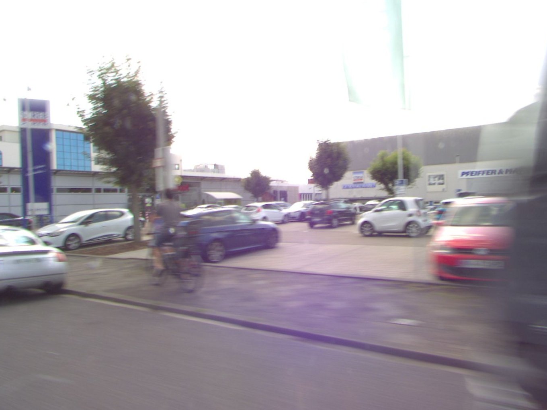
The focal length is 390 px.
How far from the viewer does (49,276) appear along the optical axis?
7.54m

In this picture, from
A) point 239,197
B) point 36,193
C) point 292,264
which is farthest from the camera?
point 239,197

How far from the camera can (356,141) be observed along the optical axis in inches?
2661

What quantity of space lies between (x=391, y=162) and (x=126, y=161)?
30.4 metres

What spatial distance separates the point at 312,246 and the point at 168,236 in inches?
255

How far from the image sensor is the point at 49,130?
17.4 metres

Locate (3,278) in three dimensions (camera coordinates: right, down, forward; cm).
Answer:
(-456, 120, 692)

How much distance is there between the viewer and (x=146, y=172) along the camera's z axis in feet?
51.6

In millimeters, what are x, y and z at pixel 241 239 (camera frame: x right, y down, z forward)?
(-898, 965, 11457)

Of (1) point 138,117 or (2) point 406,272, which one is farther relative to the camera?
(1) point 138,117

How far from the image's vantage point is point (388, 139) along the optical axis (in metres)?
64.1

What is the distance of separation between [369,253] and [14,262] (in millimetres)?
8105

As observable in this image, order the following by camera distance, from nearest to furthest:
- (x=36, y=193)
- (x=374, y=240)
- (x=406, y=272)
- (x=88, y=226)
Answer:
(x=406, y=272)
(x=374, y=240)
(x=88, y=226)
(x=36, y=193)

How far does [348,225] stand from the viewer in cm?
2333

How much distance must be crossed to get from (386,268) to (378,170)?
33.8m

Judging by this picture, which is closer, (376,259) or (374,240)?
(376,259)

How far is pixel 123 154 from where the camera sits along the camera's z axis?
14662 millimetres

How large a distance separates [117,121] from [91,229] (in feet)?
15.0

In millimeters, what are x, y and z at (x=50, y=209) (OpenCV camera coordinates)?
(-9514, 162, 17415)

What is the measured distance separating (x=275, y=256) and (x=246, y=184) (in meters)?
40.8

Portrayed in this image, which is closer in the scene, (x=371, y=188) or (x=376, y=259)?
(x=376, y=259)

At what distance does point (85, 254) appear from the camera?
12901 millimetres

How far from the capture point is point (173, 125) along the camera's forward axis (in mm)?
15639
